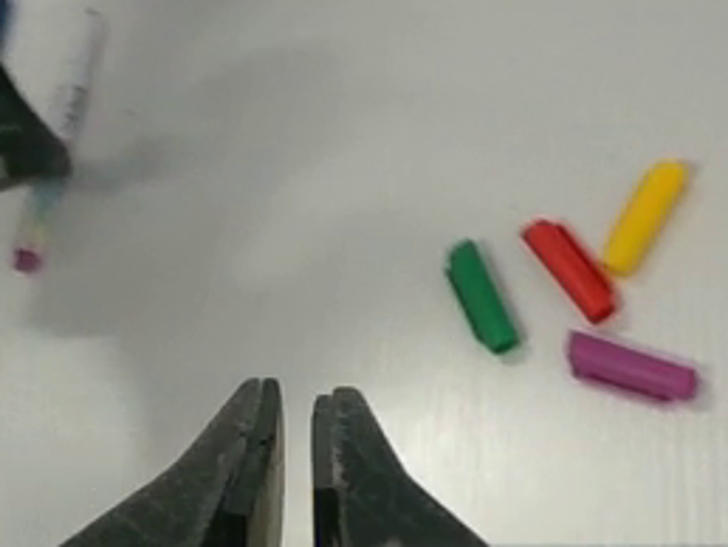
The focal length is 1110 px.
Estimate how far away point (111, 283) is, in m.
0.452
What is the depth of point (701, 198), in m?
0.368
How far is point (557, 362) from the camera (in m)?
0.364
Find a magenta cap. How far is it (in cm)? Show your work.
Pixel: (593, 359)
Edges: (568, 349), (696, 392)
Apparent span = √((696 - 568)² + (392 - 349)²) = 135 px
True span ≈ 4.1 cm
Distance from the camera = focal length · true span / apparent span = 1110 · 4.1 / 135 = 33.7 cm
